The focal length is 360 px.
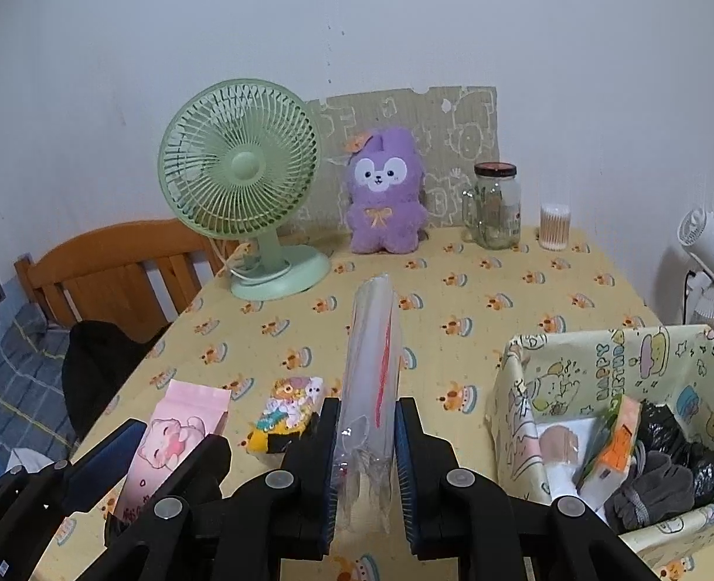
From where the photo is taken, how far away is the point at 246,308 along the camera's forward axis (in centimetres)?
52.3

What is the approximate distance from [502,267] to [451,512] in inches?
19.72

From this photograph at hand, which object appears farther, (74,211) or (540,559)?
(74,211)

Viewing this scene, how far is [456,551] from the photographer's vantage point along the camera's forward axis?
6.1 centimetres

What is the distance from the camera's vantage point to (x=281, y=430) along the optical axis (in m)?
0.256

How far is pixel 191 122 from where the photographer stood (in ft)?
1.220

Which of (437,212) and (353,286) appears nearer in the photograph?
(353,286)

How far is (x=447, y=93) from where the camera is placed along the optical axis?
0.572 m

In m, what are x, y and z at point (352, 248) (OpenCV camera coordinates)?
(-0.008, -0.074, 0.637)

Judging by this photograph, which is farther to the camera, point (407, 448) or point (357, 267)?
point (357, 267)

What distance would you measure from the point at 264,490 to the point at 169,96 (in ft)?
2.655

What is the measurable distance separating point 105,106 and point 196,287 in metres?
0.524

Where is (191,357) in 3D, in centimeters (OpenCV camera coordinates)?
(-21.6, 8.4, 43.1)

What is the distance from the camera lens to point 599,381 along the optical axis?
221 mm

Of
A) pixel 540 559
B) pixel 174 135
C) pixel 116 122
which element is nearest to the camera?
pixel 540 559

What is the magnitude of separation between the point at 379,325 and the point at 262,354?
1.059ft

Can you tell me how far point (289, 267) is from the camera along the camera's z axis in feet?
1.879

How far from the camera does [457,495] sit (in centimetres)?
6.8

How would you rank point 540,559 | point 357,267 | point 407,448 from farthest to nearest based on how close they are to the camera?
point 357,267 → point 407,448 → point 540,559

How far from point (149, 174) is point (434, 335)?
28.33 inches

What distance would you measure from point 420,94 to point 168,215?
0.601m

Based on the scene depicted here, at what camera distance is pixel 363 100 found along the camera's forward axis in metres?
0.599

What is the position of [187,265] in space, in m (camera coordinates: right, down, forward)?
(-0.400, -0.064, 0.790)
